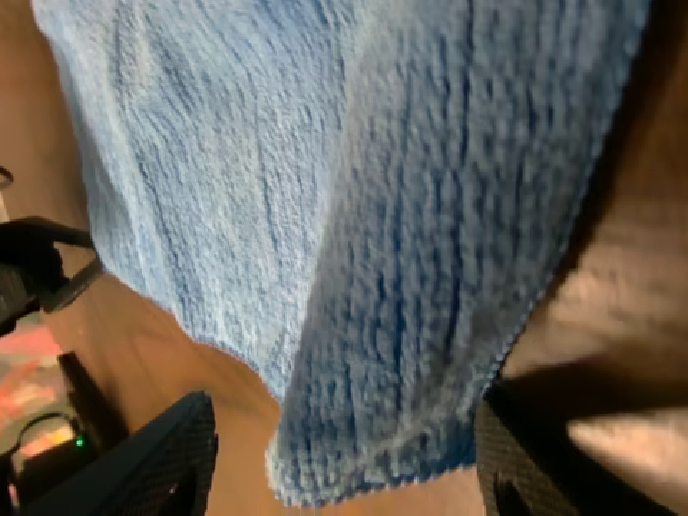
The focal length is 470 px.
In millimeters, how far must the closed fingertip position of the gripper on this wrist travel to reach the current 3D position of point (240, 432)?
125

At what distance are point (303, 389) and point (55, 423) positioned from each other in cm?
52.3

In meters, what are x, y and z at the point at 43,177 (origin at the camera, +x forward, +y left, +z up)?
(0.398, 0.259, 0.070)

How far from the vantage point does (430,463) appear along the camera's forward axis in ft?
0.304

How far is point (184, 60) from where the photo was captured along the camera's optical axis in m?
0.135

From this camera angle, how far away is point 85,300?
419mm

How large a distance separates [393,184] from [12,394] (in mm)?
1252

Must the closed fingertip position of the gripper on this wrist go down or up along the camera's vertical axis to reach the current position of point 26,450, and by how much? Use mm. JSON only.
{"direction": "down", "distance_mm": 156}

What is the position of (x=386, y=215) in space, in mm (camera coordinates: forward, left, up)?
(78, -7, 7)

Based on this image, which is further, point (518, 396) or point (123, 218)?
point (123, 218)

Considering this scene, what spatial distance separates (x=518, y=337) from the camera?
81 mm

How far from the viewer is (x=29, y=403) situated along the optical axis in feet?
3.425

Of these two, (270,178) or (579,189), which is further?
(270,178)

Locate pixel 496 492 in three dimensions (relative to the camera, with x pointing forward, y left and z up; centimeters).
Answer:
(8.5, -2.8, -4.3)

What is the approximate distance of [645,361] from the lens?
0.216 feet

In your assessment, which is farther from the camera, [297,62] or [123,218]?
[123,218]

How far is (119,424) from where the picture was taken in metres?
0.475

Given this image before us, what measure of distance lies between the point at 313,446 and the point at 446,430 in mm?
27

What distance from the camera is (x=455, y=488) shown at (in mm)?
106

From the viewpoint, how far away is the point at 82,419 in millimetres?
491

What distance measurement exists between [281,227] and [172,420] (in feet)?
0.199

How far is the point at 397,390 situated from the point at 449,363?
11 mm

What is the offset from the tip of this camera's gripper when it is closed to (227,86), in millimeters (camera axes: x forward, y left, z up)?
(30, 31, 81)

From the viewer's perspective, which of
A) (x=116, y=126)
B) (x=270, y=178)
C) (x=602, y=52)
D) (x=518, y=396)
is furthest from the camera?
(x=116, y=126)

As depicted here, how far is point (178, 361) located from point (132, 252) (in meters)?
0.063

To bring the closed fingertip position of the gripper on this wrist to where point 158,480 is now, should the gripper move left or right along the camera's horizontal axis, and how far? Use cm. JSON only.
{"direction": "left", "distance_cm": 2.7}

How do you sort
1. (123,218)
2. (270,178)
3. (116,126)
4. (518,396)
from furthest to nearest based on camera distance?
(123,218), (116,126), (270,178), (518,396)
